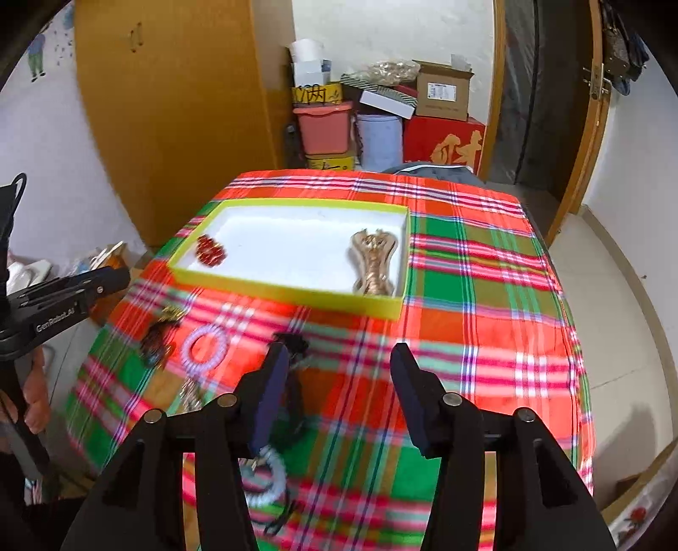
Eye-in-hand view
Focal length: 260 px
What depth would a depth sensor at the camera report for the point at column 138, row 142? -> 65.6 cm
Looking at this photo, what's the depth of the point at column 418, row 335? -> 23.1 cm
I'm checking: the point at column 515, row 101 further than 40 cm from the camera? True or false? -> True
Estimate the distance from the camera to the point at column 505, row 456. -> 5.6 cm
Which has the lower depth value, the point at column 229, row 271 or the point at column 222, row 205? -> The point at column 229, row 271
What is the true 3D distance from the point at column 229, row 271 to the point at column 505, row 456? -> 31.7 cm
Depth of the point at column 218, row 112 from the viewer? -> 62.0 cm
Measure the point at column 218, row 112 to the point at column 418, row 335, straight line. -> 83.1 cm
